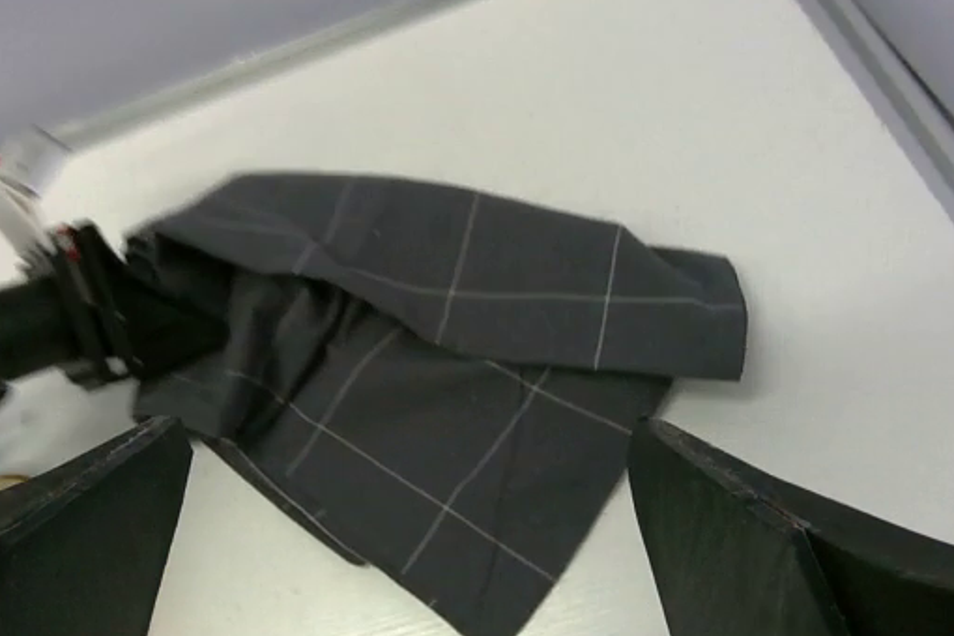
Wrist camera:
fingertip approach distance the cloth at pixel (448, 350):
20 centimetres
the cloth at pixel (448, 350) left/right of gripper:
right
